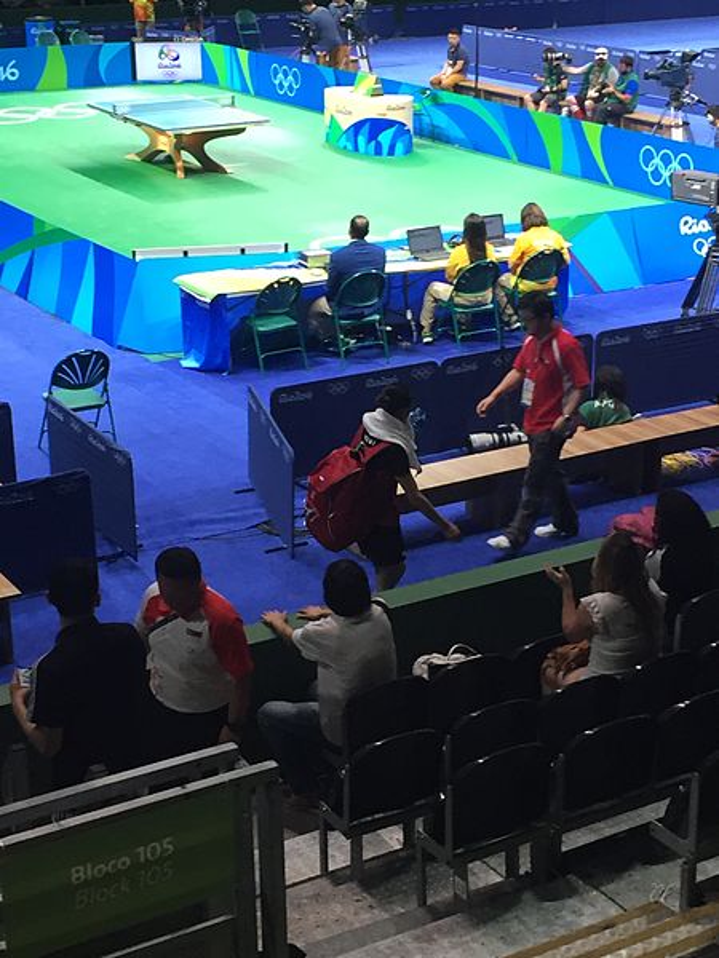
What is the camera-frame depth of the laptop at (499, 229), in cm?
1471.1
